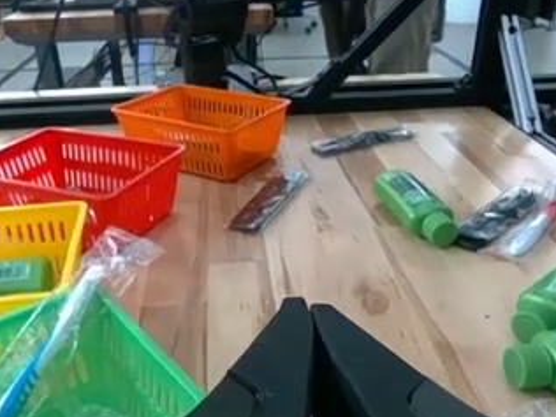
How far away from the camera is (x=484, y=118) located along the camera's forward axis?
856mm

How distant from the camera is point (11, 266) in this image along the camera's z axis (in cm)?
42.8

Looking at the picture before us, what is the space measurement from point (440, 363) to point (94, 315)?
8.72 inches

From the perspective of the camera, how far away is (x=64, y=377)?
31.7 centimetres

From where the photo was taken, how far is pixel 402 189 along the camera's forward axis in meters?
0.564

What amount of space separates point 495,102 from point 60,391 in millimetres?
790

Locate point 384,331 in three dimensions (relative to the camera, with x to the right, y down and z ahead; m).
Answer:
(0.075, 0.088, 0.403)

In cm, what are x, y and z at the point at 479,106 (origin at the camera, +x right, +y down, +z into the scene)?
(31.4, -15.8, 91.1)

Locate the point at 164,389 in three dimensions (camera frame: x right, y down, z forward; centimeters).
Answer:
(-5.7, 9.1, 27.8)

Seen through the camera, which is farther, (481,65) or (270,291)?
(481,65)

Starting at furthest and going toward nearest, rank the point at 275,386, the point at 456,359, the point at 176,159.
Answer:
the point at 176,159 → the point at 456,359 → the point at 275,386

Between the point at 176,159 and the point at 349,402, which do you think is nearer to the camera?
the point at 349,402

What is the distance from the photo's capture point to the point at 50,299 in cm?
31.6

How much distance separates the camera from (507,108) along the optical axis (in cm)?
89.0

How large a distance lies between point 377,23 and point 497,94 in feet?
0.712

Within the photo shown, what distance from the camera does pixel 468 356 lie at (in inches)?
14.77

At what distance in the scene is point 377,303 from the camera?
43.5 centimetres

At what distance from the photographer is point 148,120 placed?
0.677 metres

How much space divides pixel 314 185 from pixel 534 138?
0.334 m

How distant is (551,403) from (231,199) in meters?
0.371

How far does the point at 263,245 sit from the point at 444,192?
21.9 cm

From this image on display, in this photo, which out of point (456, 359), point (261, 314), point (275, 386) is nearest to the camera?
point (275, 386)

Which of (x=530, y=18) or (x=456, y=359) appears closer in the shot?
(x=456, y=359)
